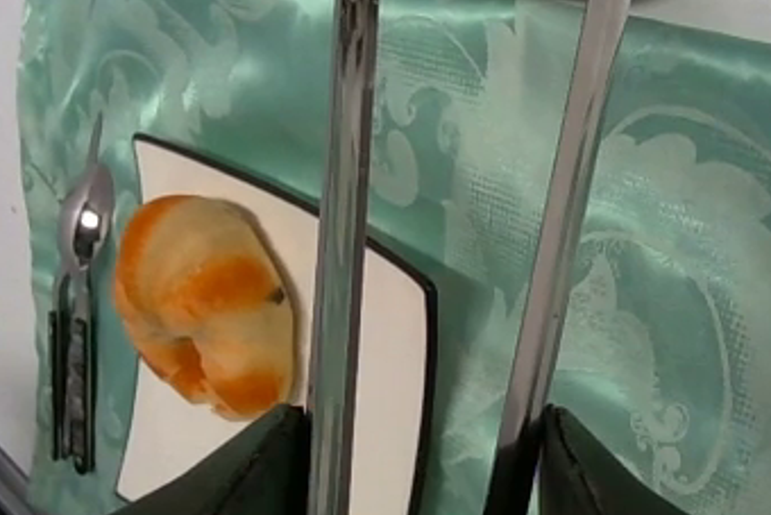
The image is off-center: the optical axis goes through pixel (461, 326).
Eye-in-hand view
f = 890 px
(1) Output the position of the bread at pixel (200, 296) minus the position of the fingertips, along camera axes x right, y forward, z up, in cm.
Solution: (-10.3, 22.5, 2.9)
